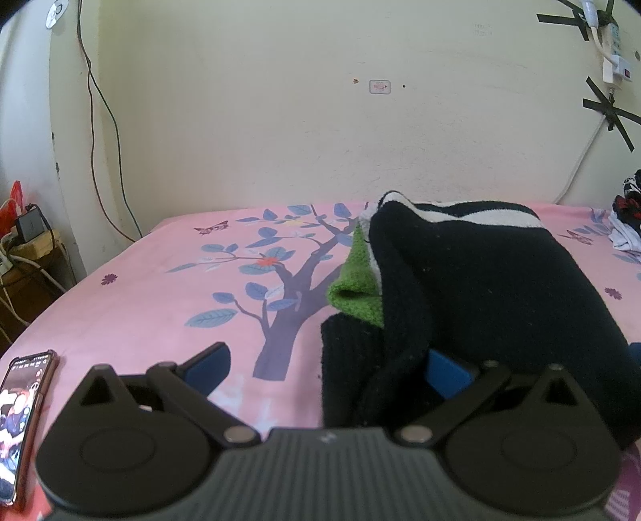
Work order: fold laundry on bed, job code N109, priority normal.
> Looking at this photo, what's the depth of the pink bed at (160,289)? Report lengths in centimeters.
28.0 cm.
> How far does point (242,146) lie from the point of view of this shot? Report lengths in centimeters.
46.2 cm.
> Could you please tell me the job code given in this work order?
The job code is N109.
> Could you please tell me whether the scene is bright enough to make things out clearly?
Yes, fairly bright
> Depth reading at the dark sweater at (481,289)? Report lengths in centimeters.
14.1 cm.
> Need depth of point (496,241) from the camera. Report lengths in centimeters.
16.0 cm.
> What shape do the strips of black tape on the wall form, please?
Crosses
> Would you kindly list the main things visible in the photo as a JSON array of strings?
["robot gripper", "dark knitted garment with white stripes", "green knitted fabric", "pink printed bedsheet", "smartphone", "wall", "cables", "power strip", "black tape"]
